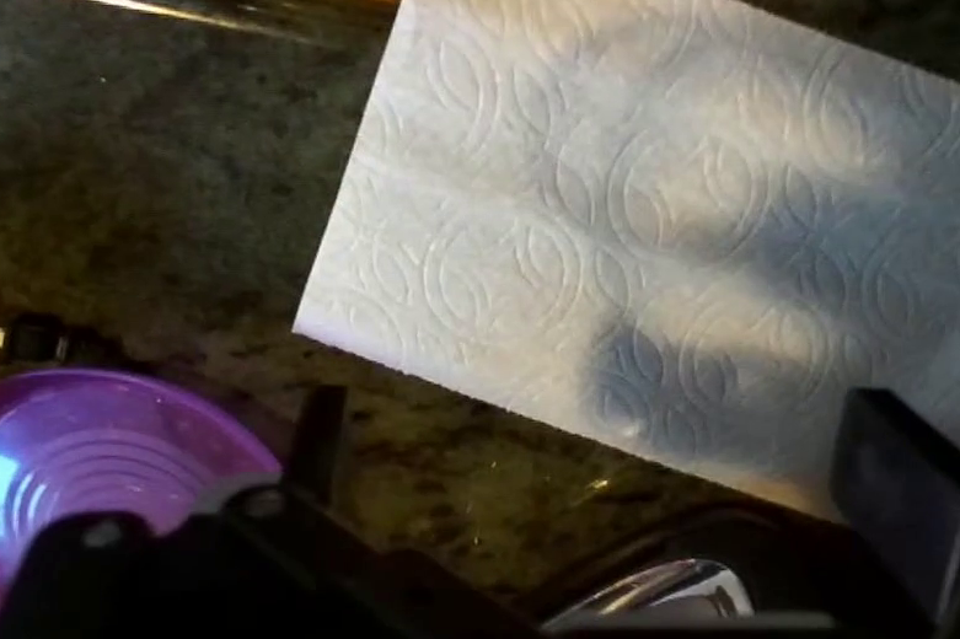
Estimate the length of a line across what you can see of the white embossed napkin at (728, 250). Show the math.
Actual span ≈ 17.6 cm
Endpoints: (654, 460), (808, 29)
Span in the image = √((808 − 654)² + (460 − 29)²) = 458 px
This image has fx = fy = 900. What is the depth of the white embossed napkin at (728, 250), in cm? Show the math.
Depth = focal length × actual span / span in the image = 900 × 17.6 / 458 = 34.6 cm
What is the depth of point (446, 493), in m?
0.393
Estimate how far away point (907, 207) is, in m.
0.335
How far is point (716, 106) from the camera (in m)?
0.323
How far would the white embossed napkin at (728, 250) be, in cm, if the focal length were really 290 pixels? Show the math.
Depth = focal length × actual span / span in the image = 290 × 17.6 / 458 = 11.1 cm
